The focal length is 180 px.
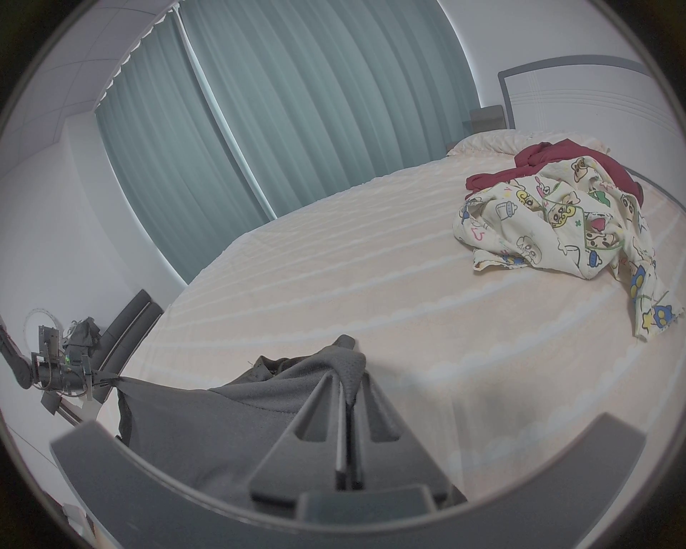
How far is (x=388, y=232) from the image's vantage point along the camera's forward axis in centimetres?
38.5

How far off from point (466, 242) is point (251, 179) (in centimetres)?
149.9

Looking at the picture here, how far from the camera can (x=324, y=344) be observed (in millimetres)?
224

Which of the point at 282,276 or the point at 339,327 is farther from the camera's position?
the point at 282,276

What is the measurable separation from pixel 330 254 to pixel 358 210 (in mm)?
260

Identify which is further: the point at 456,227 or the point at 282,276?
the point at 282,276

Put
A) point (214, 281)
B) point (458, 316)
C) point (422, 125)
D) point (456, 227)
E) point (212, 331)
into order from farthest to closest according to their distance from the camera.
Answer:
point (422, 125)
point (214, 281)
point (212, 331)
point (456, 227)
point (458, 316)

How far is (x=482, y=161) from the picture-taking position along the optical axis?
0.559 meters

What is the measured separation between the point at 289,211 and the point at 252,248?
74.0 cm

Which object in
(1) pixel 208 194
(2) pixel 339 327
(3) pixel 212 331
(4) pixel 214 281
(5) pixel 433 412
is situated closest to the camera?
(5) pixel 433 412

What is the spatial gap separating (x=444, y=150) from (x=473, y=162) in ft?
2.510

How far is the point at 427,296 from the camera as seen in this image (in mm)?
216

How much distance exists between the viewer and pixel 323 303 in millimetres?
284

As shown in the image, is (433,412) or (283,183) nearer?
(433,412)

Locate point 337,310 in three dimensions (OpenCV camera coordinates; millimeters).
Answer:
(-7, 50, 263)

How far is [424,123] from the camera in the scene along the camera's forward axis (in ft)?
3.313

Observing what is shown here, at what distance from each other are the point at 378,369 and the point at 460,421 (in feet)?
0.290

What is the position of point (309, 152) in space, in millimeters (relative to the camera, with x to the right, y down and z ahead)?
(-233, -854, 1139)

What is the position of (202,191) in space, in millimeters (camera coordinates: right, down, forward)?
(-1199, -717, 1265)

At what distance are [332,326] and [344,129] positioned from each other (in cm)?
131.9

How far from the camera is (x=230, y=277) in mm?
584

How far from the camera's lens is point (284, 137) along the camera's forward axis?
107.3 centimetres

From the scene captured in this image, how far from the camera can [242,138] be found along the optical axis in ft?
3.446
